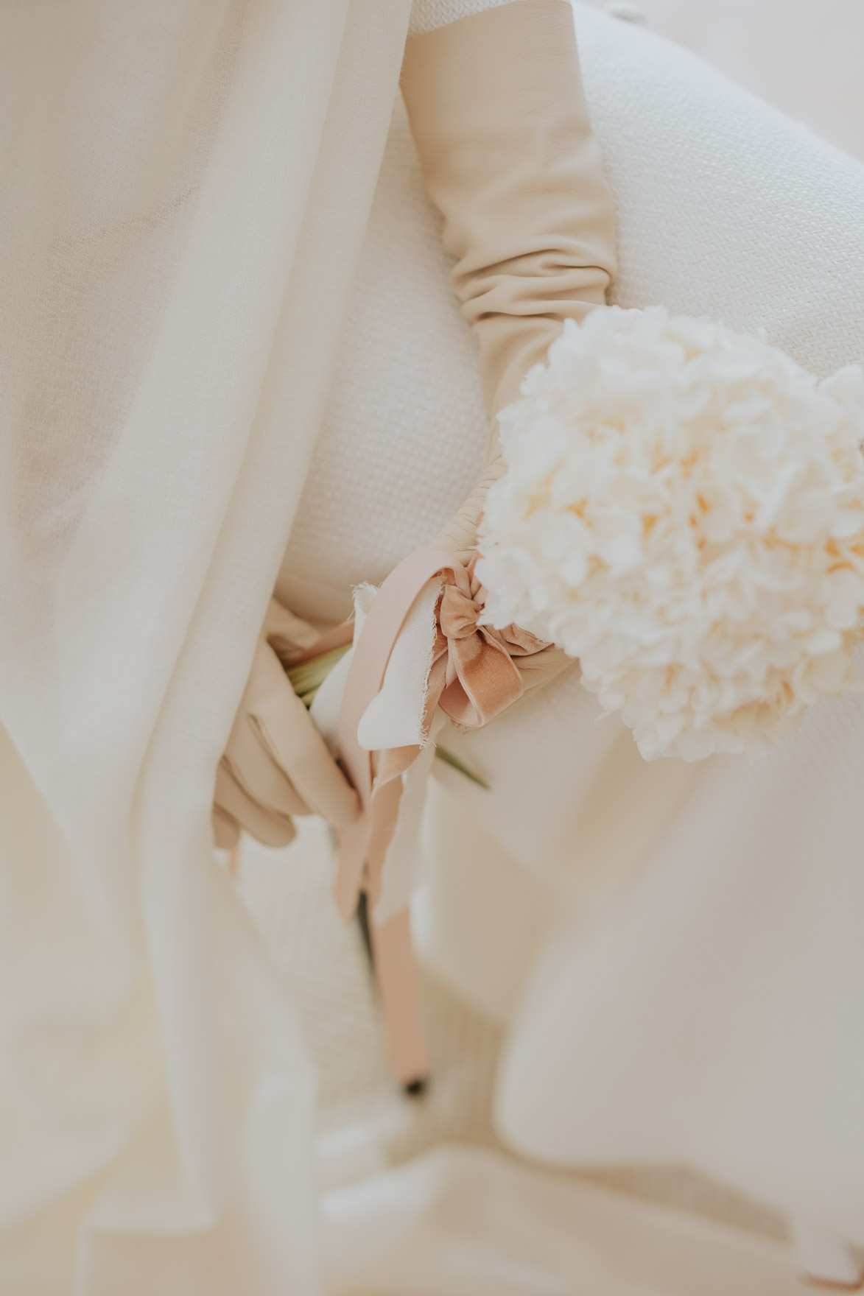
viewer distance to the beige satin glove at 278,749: 559 mm.
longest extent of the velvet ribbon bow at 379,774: 220 mm.
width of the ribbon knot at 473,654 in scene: 47 mm.
